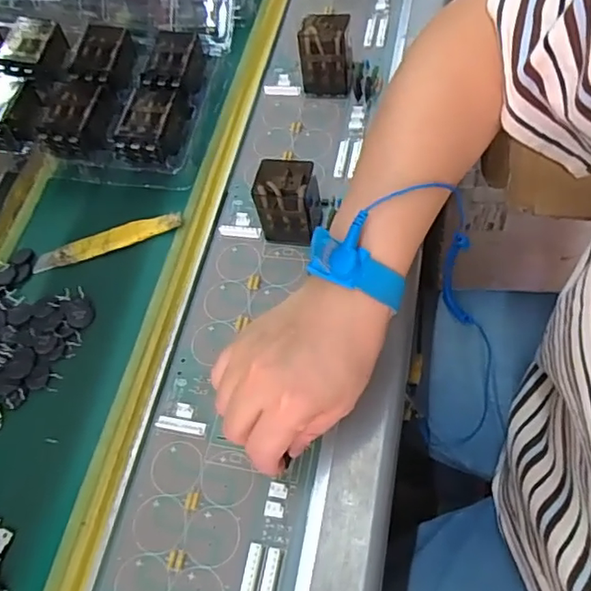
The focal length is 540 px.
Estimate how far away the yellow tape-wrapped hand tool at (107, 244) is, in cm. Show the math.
Opposite edges: (33, 267), (181, 216)
Physical size across the line of sight ≈ 13.4 cm
Apparent size = √((181 - 33)² + (267 - 216)²) = 157 px
Distance = focal length × physical size / apparent size = 540 × 13.4 / 157 = 46.1 cm
